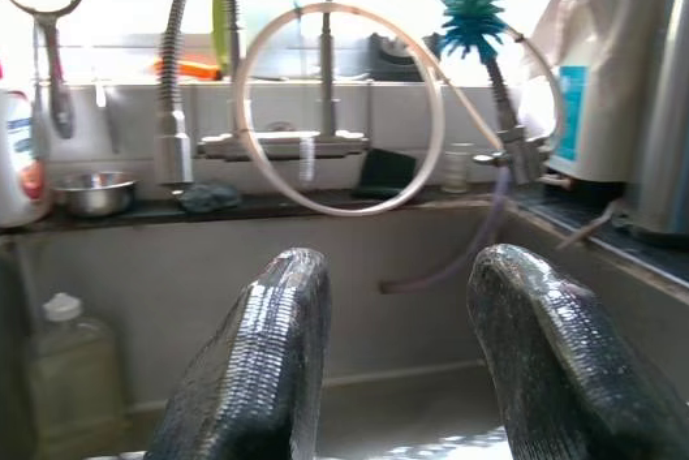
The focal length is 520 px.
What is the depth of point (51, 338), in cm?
49.2
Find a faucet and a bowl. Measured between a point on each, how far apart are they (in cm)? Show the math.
Faucet: at (172, 146), depth: about 36.0 cm
Bowl: at (103, 193), depth: about 51.9 cm
Difference in the image plane: about 13.2 cm
Depth difference = 51.9 - 36.0 = 15.9 cm
Straight-line distance = sqrt(difference in the image plane^2 + depth difference^2) = sqrt(13.2^2 + 15.9^2) = 20.7 cm
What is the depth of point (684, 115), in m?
0.424
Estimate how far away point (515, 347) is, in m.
0.080
